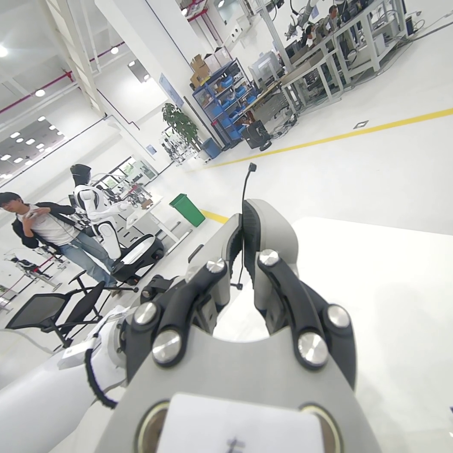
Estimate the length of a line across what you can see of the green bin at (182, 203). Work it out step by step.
Physical size ≈ 49.2 cm
Edge pixels: (175, 197), (200, 223)
Apparent size = √((200 - 175)² + (223 - 197)²) = 36 px
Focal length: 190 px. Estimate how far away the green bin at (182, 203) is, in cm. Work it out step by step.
Depth = focal length × physical size / apparent size = 190 × 49.2 / 36 = 259.7 cm
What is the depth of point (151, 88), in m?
6.267
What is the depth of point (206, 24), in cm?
586.2
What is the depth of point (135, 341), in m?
0.064
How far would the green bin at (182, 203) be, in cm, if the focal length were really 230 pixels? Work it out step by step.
Depth = focal length × physical size / apparent size = 230 × 49.2 / 36 = 314.3 cm
